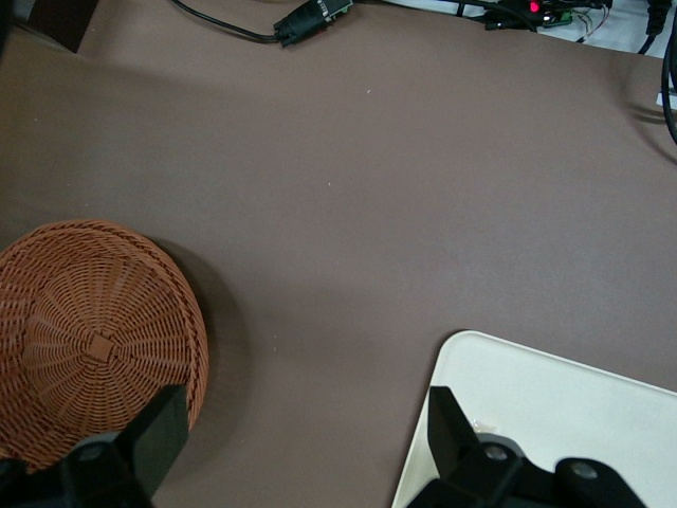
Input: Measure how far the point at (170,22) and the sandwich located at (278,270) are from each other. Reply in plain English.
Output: No sandwich in view, so I can't say.
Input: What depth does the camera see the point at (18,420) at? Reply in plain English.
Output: The point at (18,420) lies at roughly 471 millimeters from the camera.
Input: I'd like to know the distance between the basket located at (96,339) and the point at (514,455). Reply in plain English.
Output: The basket located at (96,339) and the point at (514,455) sit about 496 millimeters from each other.
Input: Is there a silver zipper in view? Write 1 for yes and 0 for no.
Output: 0
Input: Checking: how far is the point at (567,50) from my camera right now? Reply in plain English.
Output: The camera sees the point at (567,50) at a depth of 440 millimeters.
